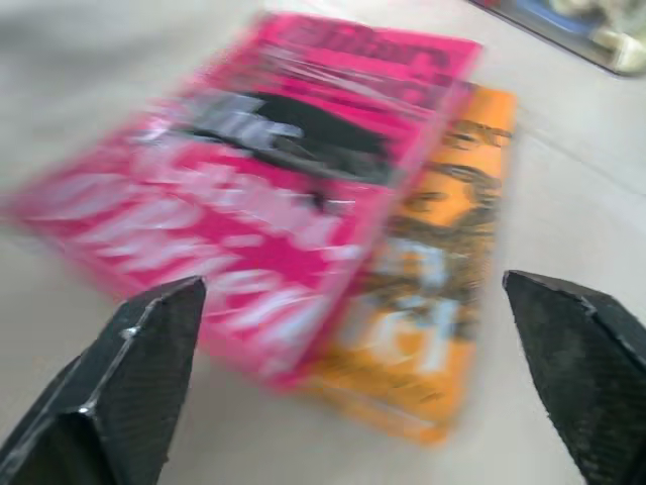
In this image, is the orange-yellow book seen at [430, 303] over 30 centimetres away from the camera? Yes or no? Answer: No.
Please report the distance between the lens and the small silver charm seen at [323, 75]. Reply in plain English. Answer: The camera can't see the small silver charm from here.
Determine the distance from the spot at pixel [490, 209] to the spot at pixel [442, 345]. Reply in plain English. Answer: approx 8.7 centimetres
